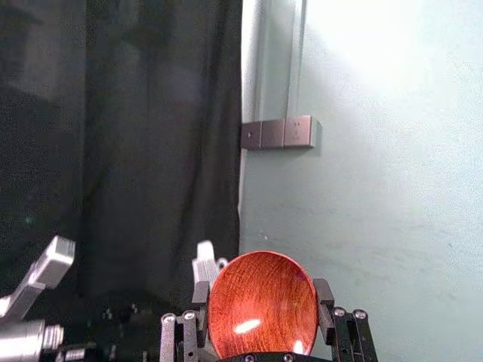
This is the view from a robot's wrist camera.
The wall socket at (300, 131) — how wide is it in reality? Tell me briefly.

Just about 9.1 cm.

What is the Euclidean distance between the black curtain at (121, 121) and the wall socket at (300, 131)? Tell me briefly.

Roughly 50.3 cm.

